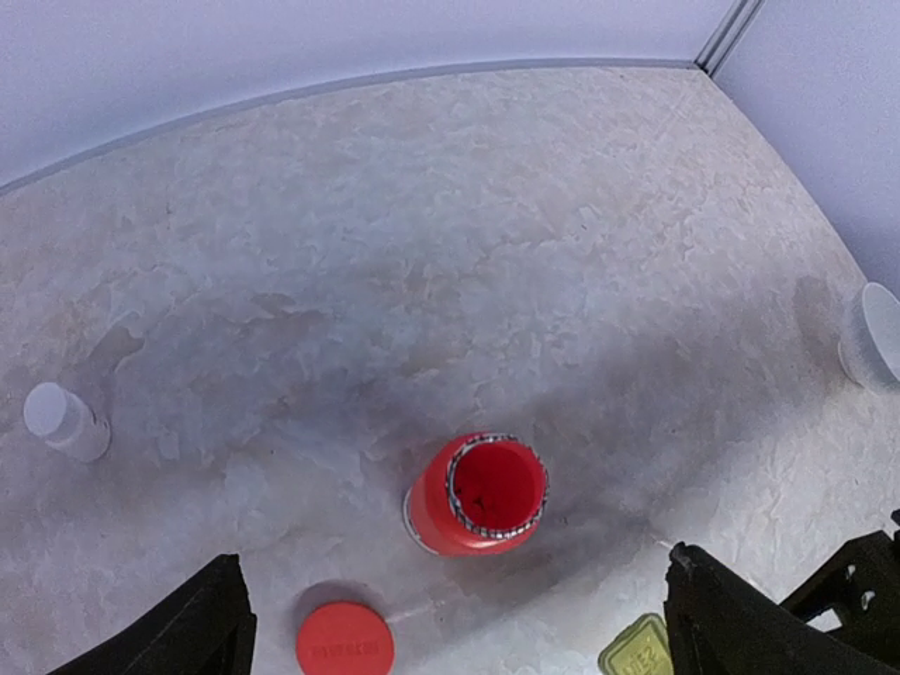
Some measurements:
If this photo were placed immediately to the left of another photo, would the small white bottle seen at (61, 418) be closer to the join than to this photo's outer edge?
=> No
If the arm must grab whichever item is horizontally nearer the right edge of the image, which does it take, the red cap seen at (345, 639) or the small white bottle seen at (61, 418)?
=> The red cap
